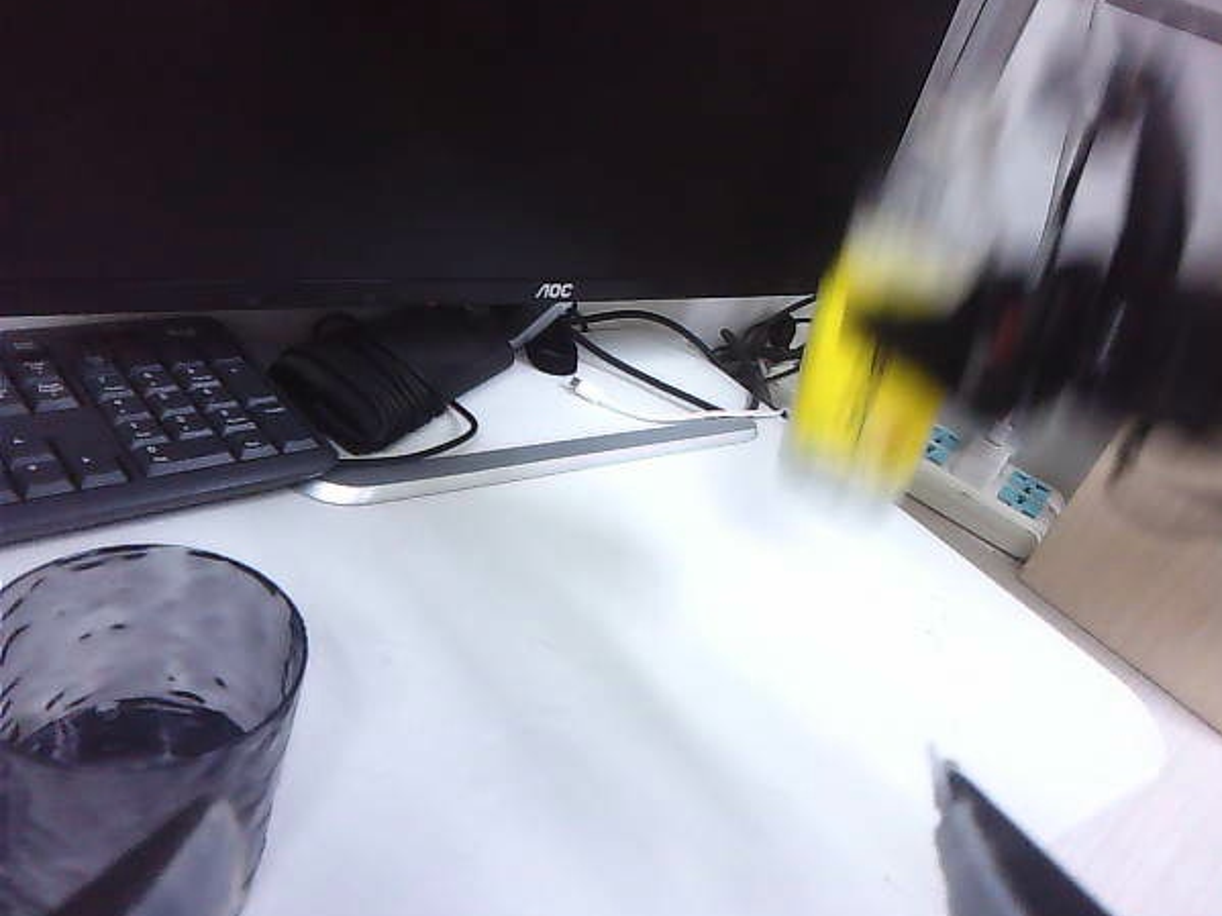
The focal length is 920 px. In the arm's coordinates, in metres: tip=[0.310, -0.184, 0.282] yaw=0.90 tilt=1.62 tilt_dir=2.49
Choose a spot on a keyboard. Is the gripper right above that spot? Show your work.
Keyboard: pixel (123, 411)
Spot straight below the gripper: below the image
Offset right in the image ≈ -0.197 m
Offset up in the image ≈ 0.302 m
Image right, in the arm's axes = (cos(yaw), sin(yaw)) = (cos(0.90), sin(0.90)) = (0.622, 0.783)
Image up, in the arm's axes = (-sin(yaw), cos(yaw)) = (-0.783, 0.622)
Move = offset right × image right + offset up × image up = -0.197 × (0.622, 0.783) + 0.302 × (-0.783, 0.622) = (-0.359, 0.034) m
Goal = tip + move = (0.310, -0.184) + (-0.359, 0.034) = (-0.049, -0.150) m
Length of the move = √((-0.359)² + 0.034²) = 0.361 m
Lined up (within 0.02 m)? 0.361 ≥ 0.02, so no
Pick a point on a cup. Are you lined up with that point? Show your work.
Cup: pixel (123, 708)
Spot straight below the gripper: below the image
Offset right in the image ≈ -0.103 m
Offset up in the image ≈ 0.120 m
Image right, in the arm's axes = (cos(yaw), sin(yaw)) = (cos(0.90), sin(0.90)) = (0.622, 0.783)
Image up, in the arm's axes = (-sin(yaw), cos(yaw)) = (-0.783, 0.622)
Move = offset right × image right + offset up × image up = -0.103 × (0.622, 0.783) + 0.120 × (-0.783, 0.622) = (-0.158, -0.006) m
Goal = tip + move = (0.310, -0.184) + (-0.158, -0.006) = (0.152, -0.190) m
Length of the move = √((-0.158)² + (-0.006)²) = 0.158 m
Lined up (within 0.02 m)? 0.158 ≥ 0.02, so no
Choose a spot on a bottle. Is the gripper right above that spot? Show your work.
Bottle: pixel (876, 370)
Spot straight below the gripper: below the image
Offset right in the image ≈ 0.097 m
Offset up in the image ≈ 0.264 m
Image right, in the arm's axes = (cos(yaw), sin(yaw)) = (cos(0.90), sin(0.90)) = (0.622, 0.783)
Image up, in the arm's axes = (-sin(yaw), cos(yaw)) = (-0.783, 0.622)
Move = offset right × image right + offset up × image up = 0.097 × (0.622, 0.783) + 0.264 × (-0.783, 0.622) = (-0.146, 0.240) m
Goal = tip + move = (0.310, -0.184) + (-0.146, 0.240) = (0.164, 0.056) m
Length of the move = √((-0.146)² + 0.240²) = 0.281 m
Lined up (within 0.02 m)? 0.281 ≥ 0.02, so no
